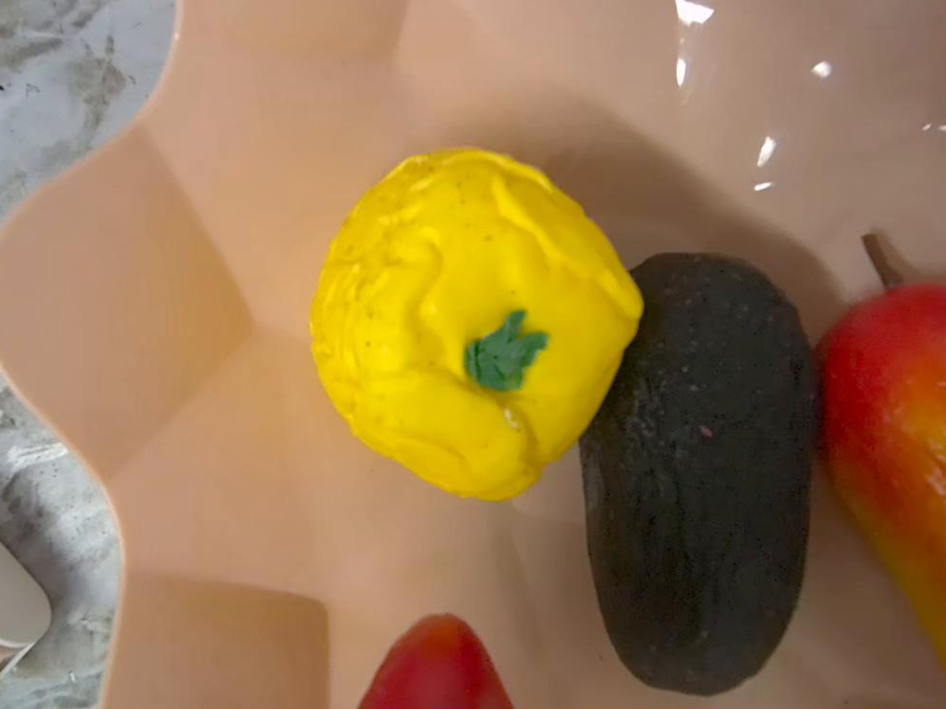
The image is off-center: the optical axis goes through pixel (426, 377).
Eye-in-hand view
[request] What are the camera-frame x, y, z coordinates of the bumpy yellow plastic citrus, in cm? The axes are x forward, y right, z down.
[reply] (10.8, 0.7, -2.2)
